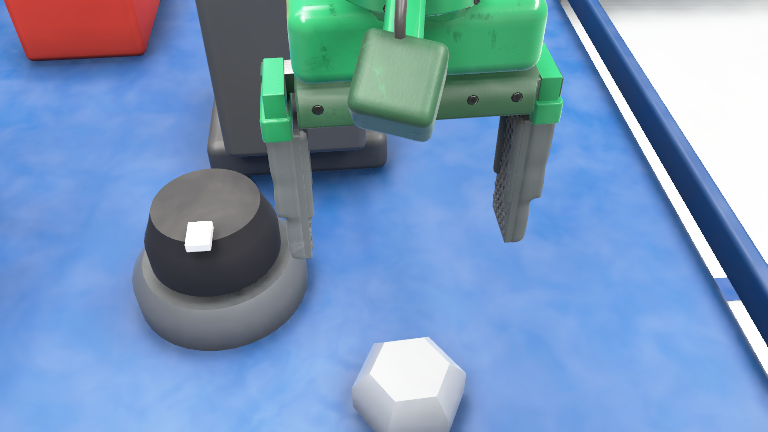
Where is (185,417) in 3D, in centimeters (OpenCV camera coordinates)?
(-13.2, 13.4, 47.6)

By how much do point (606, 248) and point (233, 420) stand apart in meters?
0.321

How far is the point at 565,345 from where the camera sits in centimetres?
51.6

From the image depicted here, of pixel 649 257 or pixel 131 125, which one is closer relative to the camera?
pixel 649 257

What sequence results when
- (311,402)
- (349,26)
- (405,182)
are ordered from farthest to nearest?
(405,182)
(311,402)
(349,26)

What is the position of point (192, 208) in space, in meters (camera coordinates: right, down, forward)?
(-0.133, -0.005, 0.499)

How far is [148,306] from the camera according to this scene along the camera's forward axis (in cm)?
51.1

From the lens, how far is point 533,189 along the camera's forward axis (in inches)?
13.10

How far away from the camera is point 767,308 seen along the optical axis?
507mm

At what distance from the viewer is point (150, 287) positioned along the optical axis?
513mm

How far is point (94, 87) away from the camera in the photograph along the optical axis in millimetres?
758

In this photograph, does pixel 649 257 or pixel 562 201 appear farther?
pixel 562 201

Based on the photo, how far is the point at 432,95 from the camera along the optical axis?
191mm

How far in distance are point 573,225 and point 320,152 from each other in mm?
227

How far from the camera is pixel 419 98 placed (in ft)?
0.624

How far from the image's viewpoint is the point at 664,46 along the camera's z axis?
2473 mm

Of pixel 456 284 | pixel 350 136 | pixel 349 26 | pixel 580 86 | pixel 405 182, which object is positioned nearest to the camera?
pixel 349 26

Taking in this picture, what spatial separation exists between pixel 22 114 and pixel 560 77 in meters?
0.615

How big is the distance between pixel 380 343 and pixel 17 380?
25.4 centimetres

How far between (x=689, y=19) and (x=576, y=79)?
2131 millimetres

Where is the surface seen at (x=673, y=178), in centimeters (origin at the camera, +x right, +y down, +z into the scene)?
(25.7, -3.3, 63.7)

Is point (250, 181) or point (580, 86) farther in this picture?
point (580, 86)

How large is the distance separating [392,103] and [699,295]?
441 mm
